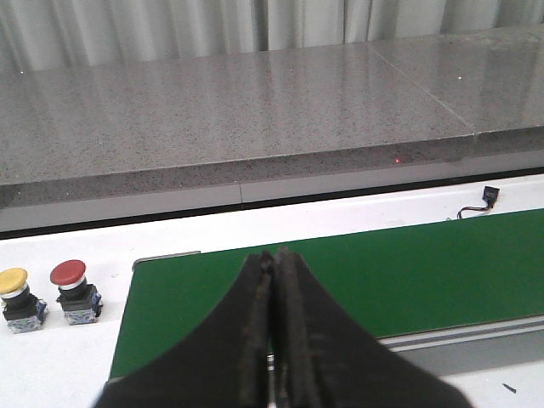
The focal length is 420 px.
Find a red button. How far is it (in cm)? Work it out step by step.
Location: (69, 272)
Endpoints: (51, 272), (84, 272)
Size in the image = 84 - 51 = 33 px
Physical size ~ 3.7 cm
Distance = focal length * physical size / size in the image = 420 * 3.7 / 33 = 47.1 cm
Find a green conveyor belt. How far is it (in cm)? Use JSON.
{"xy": [429, 276], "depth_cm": 43.6}
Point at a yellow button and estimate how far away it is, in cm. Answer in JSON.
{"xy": [12, 278], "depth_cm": 47.0}
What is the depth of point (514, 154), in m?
0.693
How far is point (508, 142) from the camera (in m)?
0.668
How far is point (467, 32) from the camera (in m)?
1.226
